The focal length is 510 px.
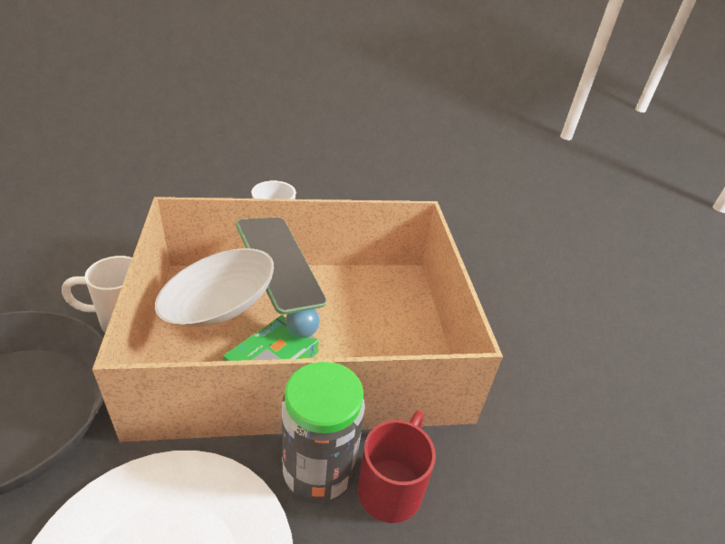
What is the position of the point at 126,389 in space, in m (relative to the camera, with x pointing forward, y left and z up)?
(0.498, 0.229, -0.114)

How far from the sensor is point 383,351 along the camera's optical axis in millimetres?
680

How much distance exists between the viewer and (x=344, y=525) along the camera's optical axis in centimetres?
50.5

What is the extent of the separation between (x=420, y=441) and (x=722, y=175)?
1114 millimetres

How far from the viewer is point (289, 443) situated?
467 mm

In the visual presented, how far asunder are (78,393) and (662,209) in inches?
42.39

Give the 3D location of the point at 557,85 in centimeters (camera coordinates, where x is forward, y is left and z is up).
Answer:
(159.1, -60.5, 57.7)

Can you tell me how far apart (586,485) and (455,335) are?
0.223m

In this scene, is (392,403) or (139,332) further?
(139,332)

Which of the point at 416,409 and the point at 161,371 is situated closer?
the point at 161,371

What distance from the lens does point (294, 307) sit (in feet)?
2.010

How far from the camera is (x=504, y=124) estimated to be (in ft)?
4.315

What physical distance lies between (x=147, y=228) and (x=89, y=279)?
0.093 meters

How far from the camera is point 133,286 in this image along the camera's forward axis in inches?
23.10

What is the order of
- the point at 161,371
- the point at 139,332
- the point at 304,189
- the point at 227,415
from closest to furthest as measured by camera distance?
the point at 161,371 → the point at 227,415 → the point at 139,332 → the point at 304,189

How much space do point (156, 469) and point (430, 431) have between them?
0.297 m

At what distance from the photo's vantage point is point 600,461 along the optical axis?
1.921 ft

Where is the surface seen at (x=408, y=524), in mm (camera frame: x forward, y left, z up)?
(511, -46, -251)

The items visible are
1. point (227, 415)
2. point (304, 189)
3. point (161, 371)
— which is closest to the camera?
point (161, 371)

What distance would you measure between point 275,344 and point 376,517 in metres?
0.235

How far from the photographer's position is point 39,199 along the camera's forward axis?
0.880 meters

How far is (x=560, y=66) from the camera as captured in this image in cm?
174.8

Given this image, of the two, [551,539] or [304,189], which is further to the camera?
[304,189]
